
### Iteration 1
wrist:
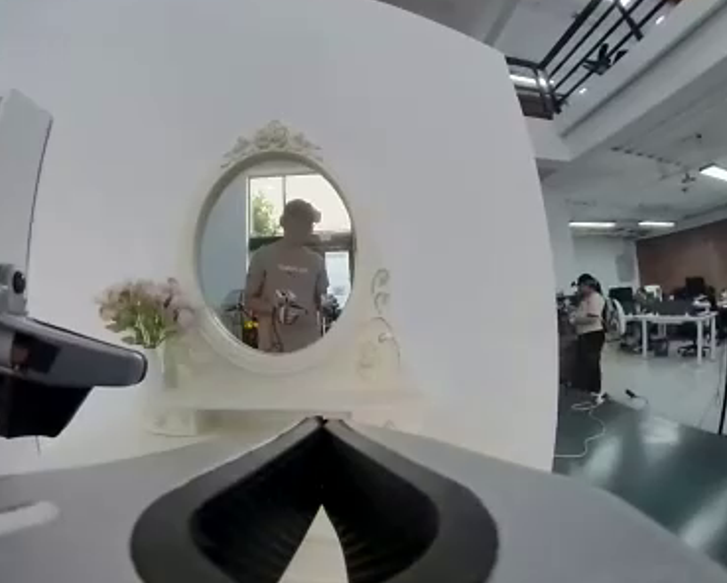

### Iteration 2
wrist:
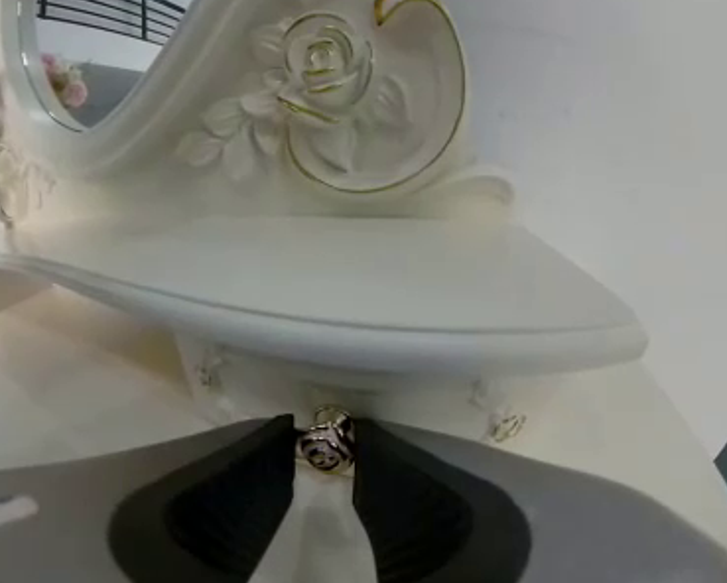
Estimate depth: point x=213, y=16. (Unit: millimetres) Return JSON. {"value_mm": 136}
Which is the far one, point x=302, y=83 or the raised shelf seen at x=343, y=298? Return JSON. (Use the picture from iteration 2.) {"value": "point x=302, y=83"}
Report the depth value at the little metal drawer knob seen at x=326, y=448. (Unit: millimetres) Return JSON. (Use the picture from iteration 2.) {"value_mm": 103}
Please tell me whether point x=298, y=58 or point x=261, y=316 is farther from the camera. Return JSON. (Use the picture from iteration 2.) {"value": "point x=298, y=58"}
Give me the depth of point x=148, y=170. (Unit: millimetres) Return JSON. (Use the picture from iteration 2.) {"value_mm": 204}
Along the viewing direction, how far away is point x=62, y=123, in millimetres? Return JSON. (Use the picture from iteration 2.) {"value_mm": 219}
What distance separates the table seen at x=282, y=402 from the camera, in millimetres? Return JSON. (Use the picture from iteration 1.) {"value_mm": 699}
